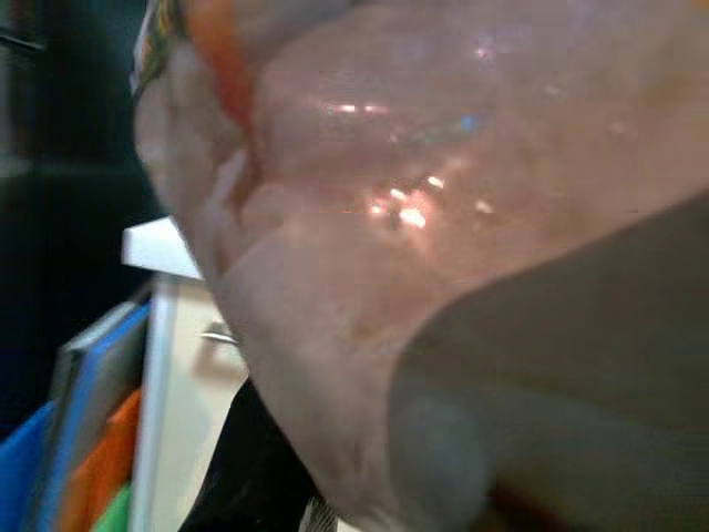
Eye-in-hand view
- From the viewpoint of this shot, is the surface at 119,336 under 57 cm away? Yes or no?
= yes
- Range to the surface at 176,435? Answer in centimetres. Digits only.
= 48.6
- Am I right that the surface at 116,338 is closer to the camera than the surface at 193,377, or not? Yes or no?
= yes
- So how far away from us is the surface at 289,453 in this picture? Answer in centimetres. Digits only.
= 6.2
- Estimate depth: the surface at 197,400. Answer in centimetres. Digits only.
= 47.7
